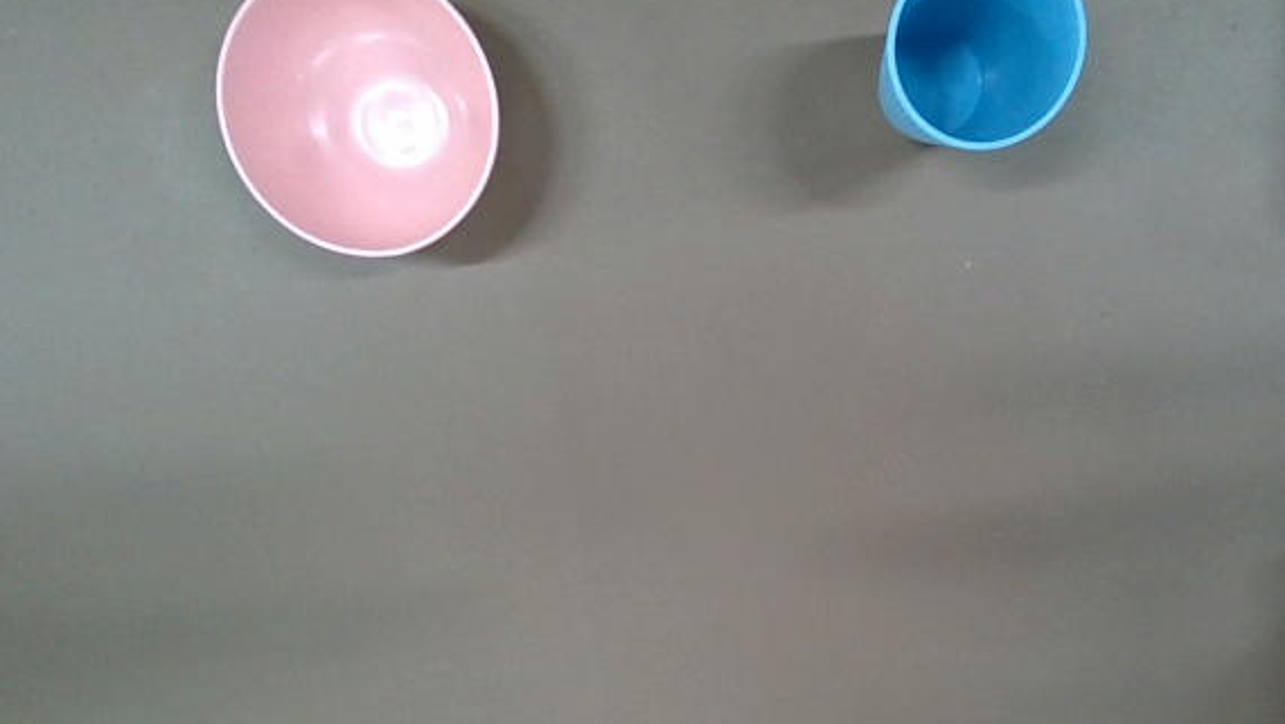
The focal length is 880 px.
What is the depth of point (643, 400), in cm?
51.0
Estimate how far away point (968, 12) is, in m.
0.424
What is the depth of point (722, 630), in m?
0.549
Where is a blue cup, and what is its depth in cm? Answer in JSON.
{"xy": [984, 53], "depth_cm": 44.9}
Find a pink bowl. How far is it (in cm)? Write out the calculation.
Pixel: (357, 109)
Opposite edges: (219, 106), (497, 106)
Span in pixels = 497 - 219 = 278 px
Physical span ≈ 13.4 cm
Depth = focal length × physical span / span in pixels = 880 × 13.4 / 278 = 42.4 cm
